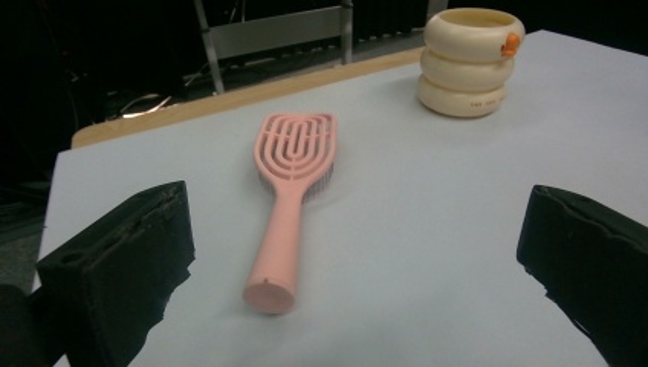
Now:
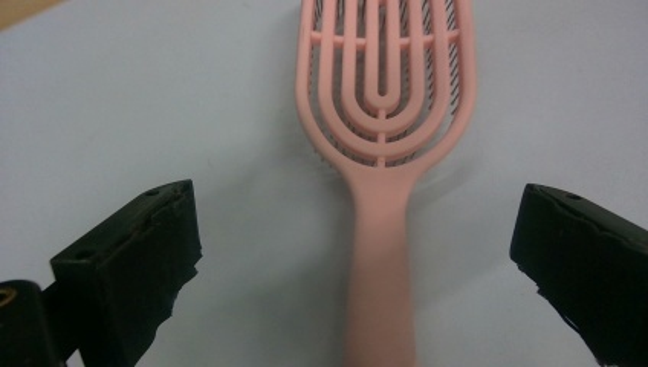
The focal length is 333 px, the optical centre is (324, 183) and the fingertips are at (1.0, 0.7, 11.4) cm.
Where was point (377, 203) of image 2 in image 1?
[287, 193]
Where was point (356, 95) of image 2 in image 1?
[282, 153]
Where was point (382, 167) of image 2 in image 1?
[292, 180]
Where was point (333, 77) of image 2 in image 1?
[273, 148]
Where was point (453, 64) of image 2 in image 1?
[326, 143]
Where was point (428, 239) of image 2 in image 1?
[318, 225]
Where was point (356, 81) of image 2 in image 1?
[283, 149]
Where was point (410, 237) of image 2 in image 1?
[308, 225]
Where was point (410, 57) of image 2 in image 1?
[309, 142]
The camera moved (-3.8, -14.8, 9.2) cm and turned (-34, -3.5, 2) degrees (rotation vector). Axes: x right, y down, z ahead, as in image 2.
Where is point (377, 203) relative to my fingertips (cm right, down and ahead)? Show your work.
Same point in image 1: (287, 193)
Lens distortion: small
Without the rotation = (287, 193) rotated by (34, 3.5, -2) degrees = (300, -25)
Shift in y = -25 − 203 = -228 px
Pixels from centre = -25 − 183 = -208 px
Depth = (focal length × move down − pixels from centre × move ahead) / shift = (333 × (-14.8) − (-208) × 9.2) / (-228) = (-4928.4 − (-1913.6)) / (-228) = -3014.8 / (-228) = 13.2 cm
Right of the camera = (x − centre x) × depth / focal length = (377 − 324) × 13.2 / 333 = 2.1 cm
Down from the camera = (y − centre y) × depth / focal length = (203 − 183) × 13.2 / 333 = 0.8 cm
From the fingertips = (right, down, depth) − fingertips = (2.1, 0.8, 13.2) − (1.0, 0.7, 11.4) = (1.1, 0.1, 1.8) cm
Would the fingertips close on that exact spot? no
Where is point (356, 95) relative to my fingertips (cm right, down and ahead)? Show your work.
Same point in image 1: (282, 153)
Lens distortion: small
Without the rotation = (282, 153) rotated by (34, 3.5, -2) degrees = (289, -85)
Shift in y = -85 − 95 = -180 px
Pixels from centre = -85 − 183 = -268 px
Depth = (focal length × move down − pixels from centre × move ahead) / shift = (333 × (-14.8) − (-268) × 9.2) / (-180) = (-4928.4 − (-2465.6)) / (-180) = -2462.8 / (-180) = 13.7 cm
Right of the camera = (x − centre x) × depth / focal length = (356 − 324) × 13.7 / 333 = 1.3 cm
Down from the camera = (y − centre y) × depth / focal length = (95 − 183) × 13.7 / 333 = -3.6 cm
From the fingertips = (right, down, depth) − fingertips = (1.3, -3.6, 13.7) − (1.0, 0.7, 11.4) = (0.3, -4.3, 2.3) cm
Would the fingertips close on that exact spot? no
